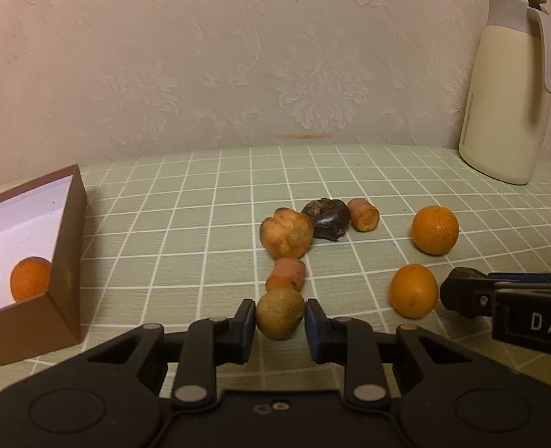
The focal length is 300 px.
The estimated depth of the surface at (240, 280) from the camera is twenty centimetres.
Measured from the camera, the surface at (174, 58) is thirty-four centimetres away.
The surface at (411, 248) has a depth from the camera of twenty-two centimetres.
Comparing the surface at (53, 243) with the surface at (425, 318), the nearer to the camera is the surface at (425, 318).
